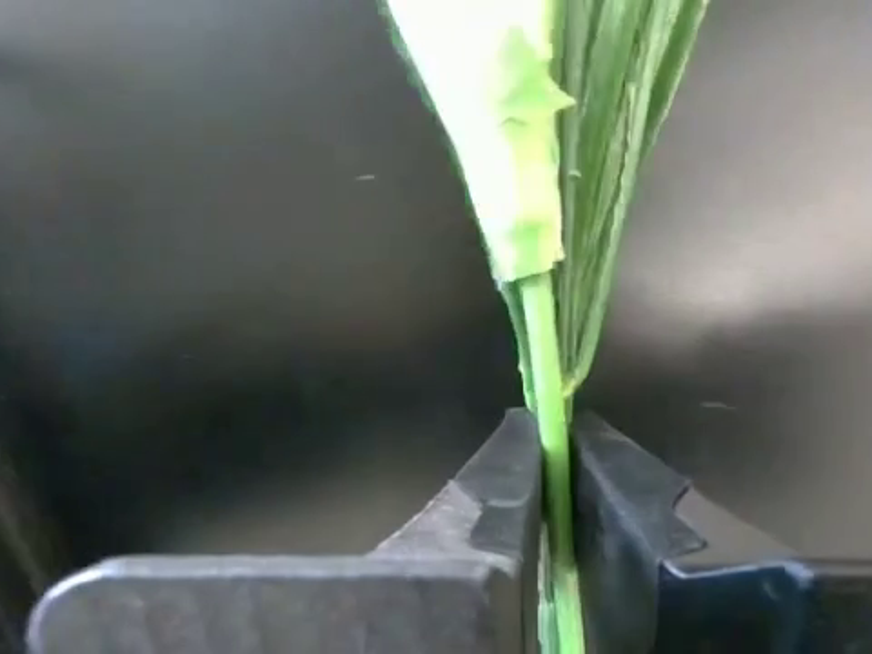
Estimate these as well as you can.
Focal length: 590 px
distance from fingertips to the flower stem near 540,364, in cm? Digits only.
3.0
